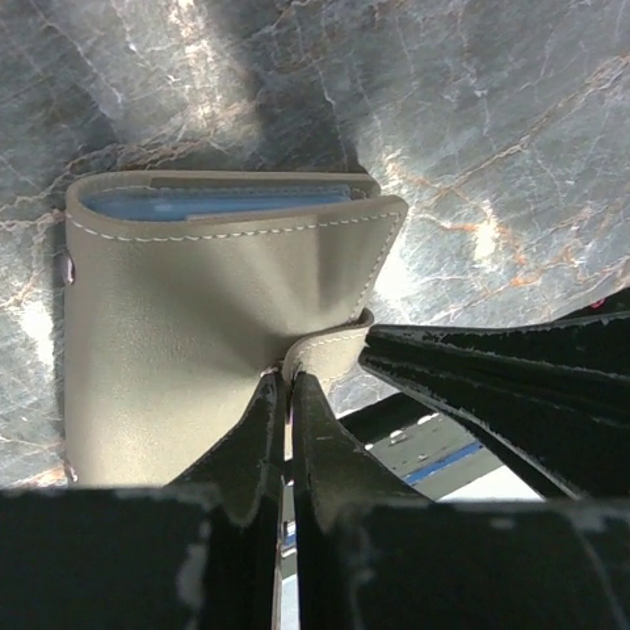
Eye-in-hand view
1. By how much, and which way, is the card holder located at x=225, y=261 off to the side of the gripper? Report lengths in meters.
0.013 m to the left
